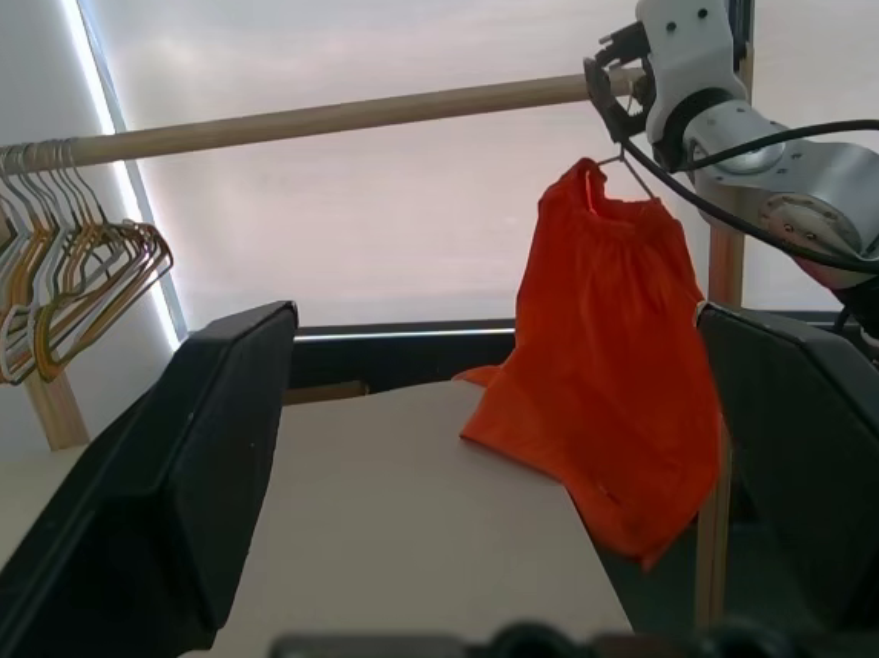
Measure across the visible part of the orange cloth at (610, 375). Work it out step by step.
Physical size ≈ 25.9 cm
Edges: (559, 481), (681, 228)
Size in pixels = √((681 − 559)² + (481 − 228)²) = 281 px
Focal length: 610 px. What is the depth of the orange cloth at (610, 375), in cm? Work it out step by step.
Distance from the camera = focal length × physical size ÷ size in pixels = 610 × 25.9 ÷ 281 = 56.2 cm
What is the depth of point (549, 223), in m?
0.626
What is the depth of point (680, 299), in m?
0.560
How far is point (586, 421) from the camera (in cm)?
58.2
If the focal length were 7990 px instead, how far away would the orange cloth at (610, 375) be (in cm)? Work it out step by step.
Distance from the camera = focal length × physical size ÷ size in pixels = 7990 × 25.9 ÷ 281 = 736.4 cm
